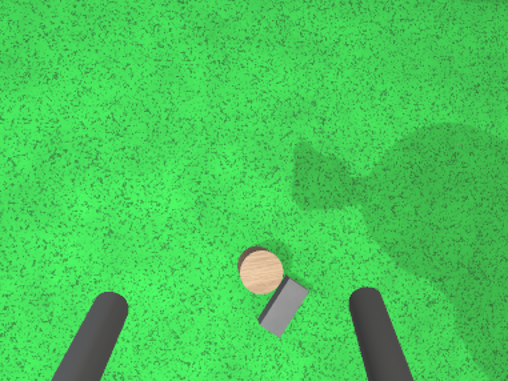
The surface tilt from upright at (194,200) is 90°.
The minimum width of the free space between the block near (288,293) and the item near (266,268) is 13 mm.
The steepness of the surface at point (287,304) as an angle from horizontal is 0°.
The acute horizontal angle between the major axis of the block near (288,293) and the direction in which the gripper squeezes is 55°.
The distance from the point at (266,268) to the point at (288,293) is 53 mm.
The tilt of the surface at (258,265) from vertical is 90°.
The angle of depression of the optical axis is 84°.
